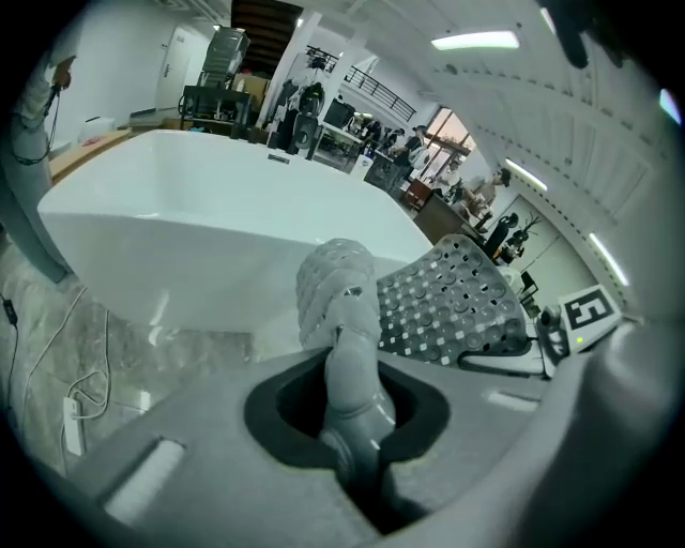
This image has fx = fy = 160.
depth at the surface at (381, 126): 3.0 m
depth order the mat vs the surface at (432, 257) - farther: the surface at (432, 257)
